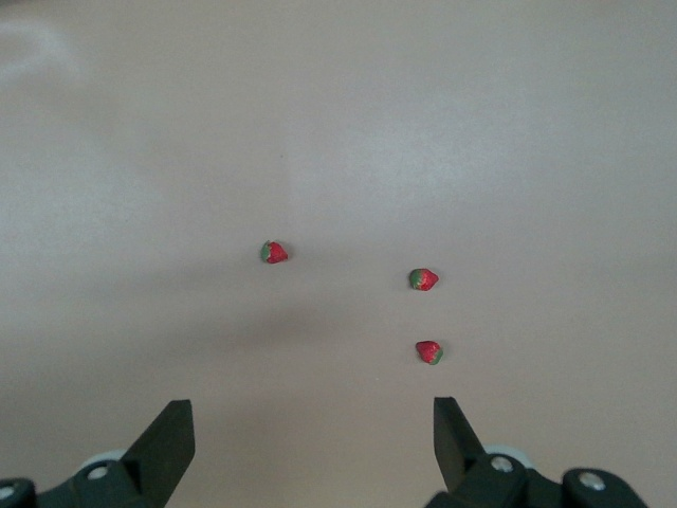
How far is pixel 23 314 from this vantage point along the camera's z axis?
63.0 centimetres

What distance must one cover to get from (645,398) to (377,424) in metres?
0.412

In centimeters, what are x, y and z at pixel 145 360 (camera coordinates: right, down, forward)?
(-30.5, 16.3, 63.5)

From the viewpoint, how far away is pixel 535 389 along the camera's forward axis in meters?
0.621

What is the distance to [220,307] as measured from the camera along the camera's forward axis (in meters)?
0.618

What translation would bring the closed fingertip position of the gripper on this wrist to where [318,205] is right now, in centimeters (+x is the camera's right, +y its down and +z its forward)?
(-2.1, -13.1, 42.6)

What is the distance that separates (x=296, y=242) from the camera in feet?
1.965

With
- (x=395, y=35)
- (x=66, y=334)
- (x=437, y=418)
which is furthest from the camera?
(x=66, y=334)

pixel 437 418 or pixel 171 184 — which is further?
pixel 171 184

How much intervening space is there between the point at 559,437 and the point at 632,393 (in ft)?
0.421

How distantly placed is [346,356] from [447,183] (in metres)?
0.295

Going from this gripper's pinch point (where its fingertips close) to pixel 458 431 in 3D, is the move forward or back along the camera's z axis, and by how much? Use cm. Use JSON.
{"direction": "back", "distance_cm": 4.1}

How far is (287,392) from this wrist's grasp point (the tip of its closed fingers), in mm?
500

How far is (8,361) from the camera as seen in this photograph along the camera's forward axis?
25.26 inches

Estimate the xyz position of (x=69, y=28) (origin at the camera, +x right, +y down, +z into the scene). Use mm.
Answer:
(-380, -318, 567)

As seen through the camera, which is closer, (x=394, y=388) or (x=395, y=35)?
(x=395, y=35)

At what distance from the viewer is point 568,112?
0.561 metres

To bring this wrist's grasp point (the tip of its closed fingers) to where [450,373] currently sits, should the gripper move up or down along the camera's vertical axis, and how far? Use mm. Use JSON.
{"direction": "down", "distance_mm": 119}

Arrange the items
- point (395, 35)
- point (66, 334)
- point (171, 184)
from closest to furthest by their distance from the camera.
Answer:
point (395, 35), point (171, 184), point (66, 334)

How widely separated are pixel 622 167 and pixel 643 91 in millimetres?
104

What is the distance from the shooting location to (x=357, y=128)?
57.3 centimetres

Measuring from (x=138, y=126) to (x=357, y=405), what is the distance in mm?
526

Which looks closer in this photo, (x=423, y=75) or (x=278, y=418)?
(x=423, y=75)

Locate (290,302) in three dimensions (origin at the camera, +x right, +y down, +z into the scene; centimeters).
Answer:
(-7.6, 6.9, 61.2)

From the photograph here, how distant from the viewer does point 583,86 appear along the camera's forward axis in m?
0.555

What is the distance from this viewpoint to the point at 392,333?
615mm

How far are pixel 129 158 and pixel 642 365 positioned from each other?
82.1 cm
